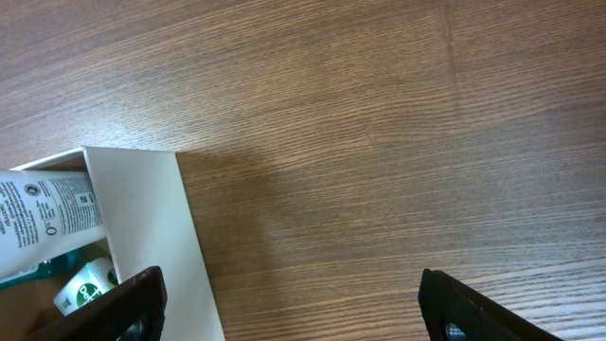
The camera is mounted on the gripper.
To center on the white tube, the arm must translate left.
